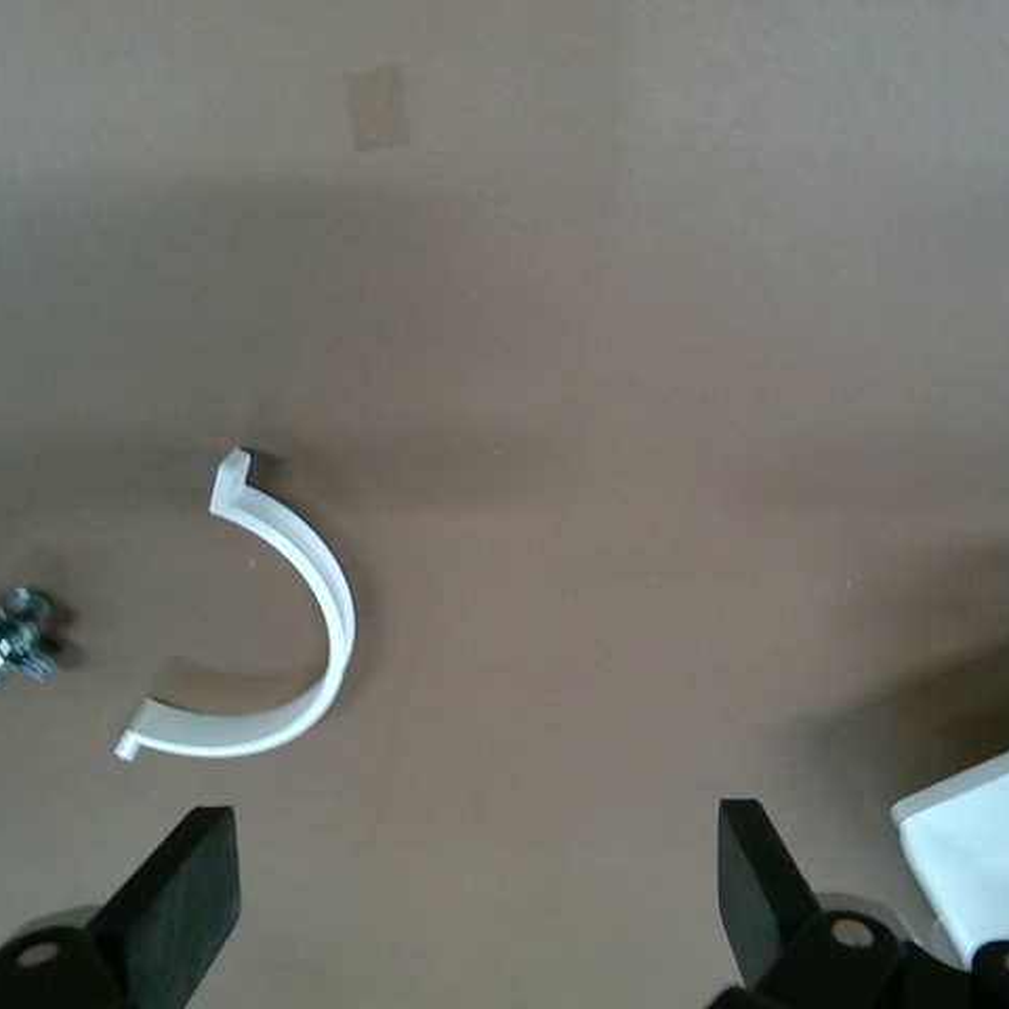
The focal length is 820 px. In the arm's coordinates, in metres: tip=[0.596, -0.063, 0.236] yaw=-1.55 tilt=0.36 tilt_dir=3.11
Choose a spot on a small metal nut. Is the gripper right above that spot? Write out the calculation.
Small metal nut: at (13, 637)
Spot straight below the gripper: (519, 419)
Error right in the image ≈ -0.269 m
Error up in the image ≈ -0.109 m
Image right, in the arm's axes = (cos(yaw), sin(yaw)) = (cos(-1.55), sin(-1.55)) = (0.021, -1.000)
Image up, in the arm's axes = (-sin(yaw), cos(yaw)) = (1.000, 0.021)
Move = error right × image right + error up × image up = -0.269 × (0.021, -1.000) + (-0.109) × (1.000, 0.021) = (-0.115, 0.267) m
Target = tip + move = (0.596, -0.063) + (-0.115, 0.267) = (0.481, 0.204) m
Distance to move = √((-0.115)² + 0.267²) = 0.291 m
Lined up (within 0.02 m)? 0.291 ≥ 0.02, so no
